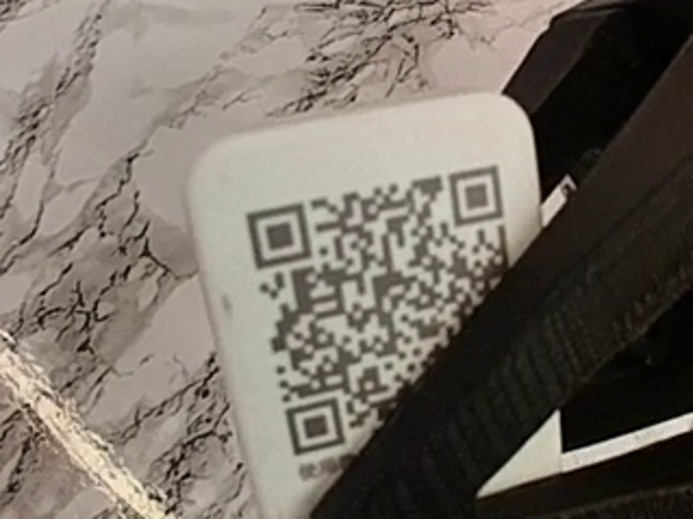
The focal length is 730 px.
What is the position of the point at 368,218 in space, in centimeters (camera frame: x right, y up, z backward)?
(0.2, 0.4, -6.8)

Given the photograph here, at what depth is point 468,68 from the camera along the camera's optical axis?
1.067 feet

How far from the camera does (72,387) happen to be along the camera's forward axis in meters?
0.234

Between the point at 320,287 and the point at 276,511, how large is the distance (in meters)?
0.024

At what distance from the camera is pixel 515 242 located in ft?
0.237

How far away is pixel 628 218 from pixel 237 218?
0.118 ft

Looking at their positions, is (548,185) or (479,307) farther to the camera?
(548,185)

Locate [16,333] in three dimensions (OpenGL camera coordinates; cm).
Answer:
(-11.4, -2.6, -23.7)

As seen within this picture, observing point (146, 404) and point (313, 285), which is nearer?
point (313, 285)

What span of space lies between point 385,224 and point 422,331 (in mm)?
11

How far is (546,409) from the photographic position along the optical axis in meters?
0.068

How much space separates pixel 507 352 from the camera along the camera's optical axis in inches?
2.64

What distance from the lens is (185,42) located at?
30.0 cm

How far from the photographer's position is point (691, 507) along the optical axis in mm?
74

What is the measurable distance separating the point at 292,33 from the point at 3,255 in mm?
156

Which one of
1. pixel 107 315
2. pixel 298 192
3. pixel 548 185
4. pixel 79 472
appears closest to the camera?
pixel 298 192

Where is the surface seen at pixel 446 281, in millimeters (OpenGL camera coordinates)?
(10, -2, -71)

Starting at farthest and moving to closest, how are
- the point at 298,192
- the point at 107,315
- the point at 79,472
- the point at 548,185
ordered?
the point at 107,315 → the point at 79,472 → the point at 548,185 → the point at 298,192

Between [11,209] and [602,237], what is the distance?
241 millimetres

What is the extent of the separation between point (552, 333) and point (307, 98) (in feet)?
0.812

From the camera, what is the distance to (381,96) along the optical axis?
308 millimetres

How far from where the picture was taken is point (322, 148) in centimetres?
6.6

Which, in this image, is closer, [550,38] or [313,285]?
[313,285]
